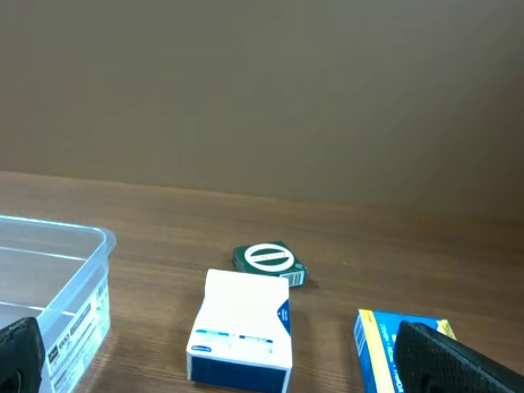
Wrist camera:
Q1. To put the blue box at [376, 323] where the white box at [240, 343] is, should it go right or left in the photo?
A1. left

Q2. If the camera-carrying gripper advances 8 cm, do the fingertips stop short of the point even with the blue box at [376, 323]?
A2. yes

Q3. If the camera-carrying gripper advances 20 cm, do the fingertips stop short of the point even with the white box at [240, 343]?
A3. no

